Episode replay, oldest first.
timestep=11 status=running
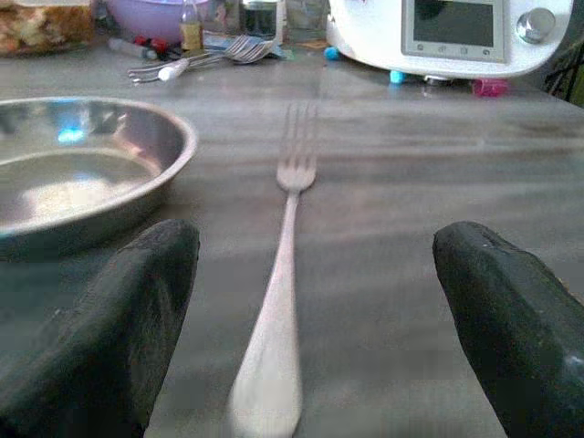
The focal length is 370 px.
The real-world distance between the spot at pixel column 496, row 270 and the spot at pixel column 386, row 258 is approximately 8.1 centimeters.
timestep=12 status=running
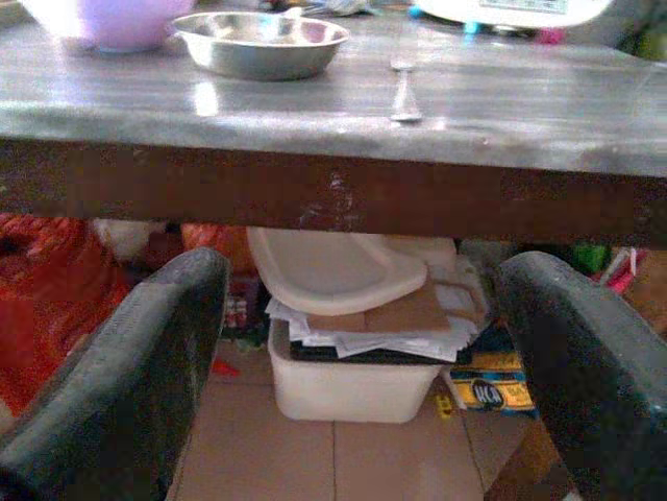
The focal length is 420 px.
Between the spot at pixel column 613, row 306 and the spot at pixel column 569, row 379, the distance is 1.5 centimeters.
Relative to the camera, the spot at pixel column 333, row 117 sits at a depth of 25.6 centimeters.
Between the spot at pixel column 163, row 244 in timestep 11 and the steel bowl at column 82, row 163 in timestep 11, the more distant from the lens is the steel bowl at column 82, row 163 in timestep 11.
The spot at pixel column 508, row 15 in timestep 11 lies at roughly 41.7 centimeters from the camera.
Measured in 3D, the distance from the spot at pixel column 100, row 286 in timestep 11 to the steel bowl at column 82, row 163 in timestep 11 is 15.5 centimeters.
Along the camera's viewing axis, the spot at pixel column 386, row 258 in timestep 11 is 15.3 centimeters out.
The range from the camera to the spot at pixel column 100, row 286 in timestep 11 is 6.4 centimeters.
